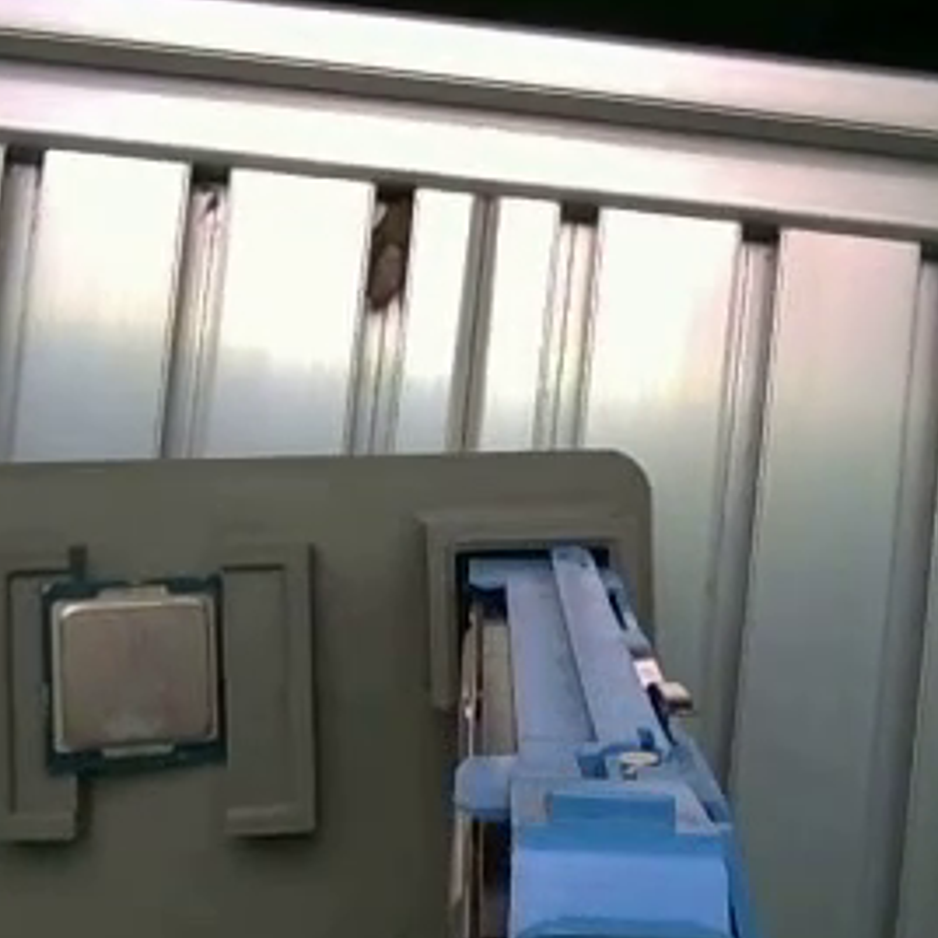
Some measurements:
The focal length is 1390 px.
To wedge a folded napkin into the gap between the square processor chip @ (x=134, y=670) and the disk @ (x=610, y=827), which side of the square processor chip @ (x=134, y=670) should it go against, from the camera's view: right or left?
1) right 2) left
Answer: 1) right
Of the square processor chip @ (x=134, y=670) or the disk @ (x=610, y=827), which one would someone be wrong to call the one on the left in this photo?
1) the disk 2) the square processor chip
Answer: 1) the disk
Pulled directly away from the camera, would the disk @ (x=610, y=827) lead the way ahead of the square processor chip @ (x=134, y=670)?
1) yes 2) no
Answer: 2) no
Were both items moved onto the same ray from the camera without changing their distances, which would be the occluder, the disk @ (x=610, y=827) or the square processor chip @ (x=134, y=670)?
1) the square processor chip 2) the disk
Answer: 2) the disk
